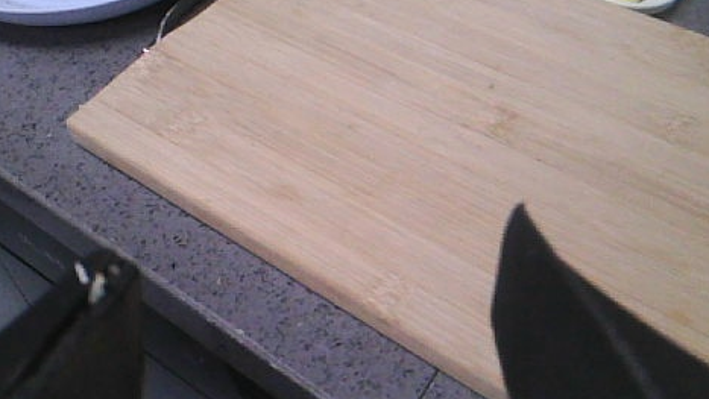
**Question:** Give the distance from the end effector fingertips to the cutting board near (360, 132). Reply in plain English.
**Answer:** Distance from the fingertips to the cutting board near (360, 132): 25.6 cm.

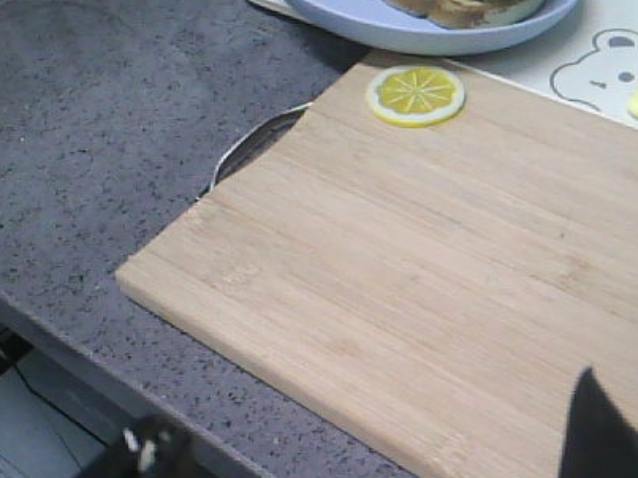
**Question:** Give the distance from the end effector fingertips to the cutting board near (426, 282). Reply in plain English.
**Answer:** Distance from the fingertips to the cutting board near (426, 282): 25.4 cm.

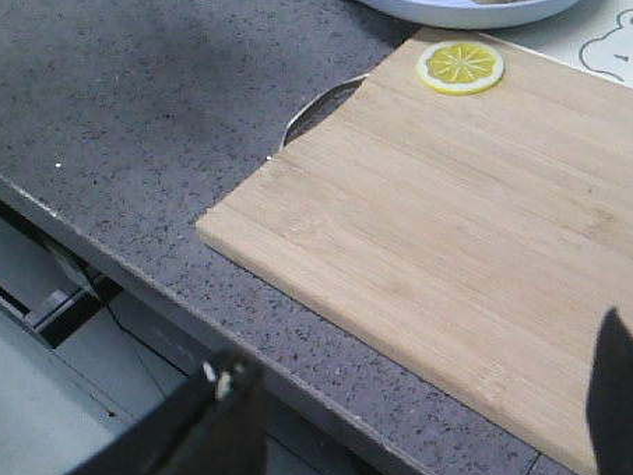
**Question:** Give the distance from the end effector fingertips to the cutting board near (470, 232). Reply in plain English.
**Answer:** Distance from the fingertips to the cutting board near (470, 232): 25.5 cm.

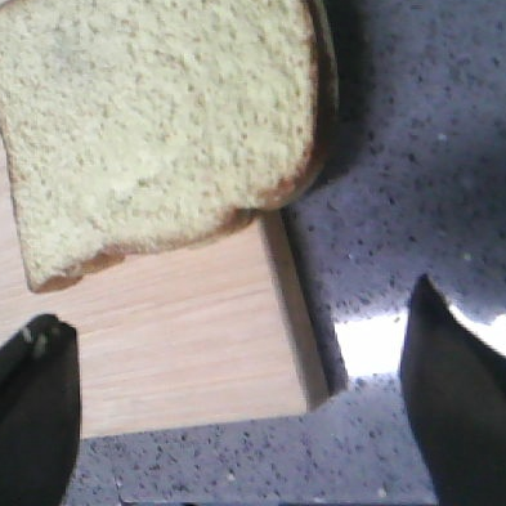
**Question:** Give the distance from the end effector fingertips to the cutting board near (196, 335). Reply in plain English.
**Answer:** Distance from the fingertips to the cutting board near (196, 335): 11.7 cm.

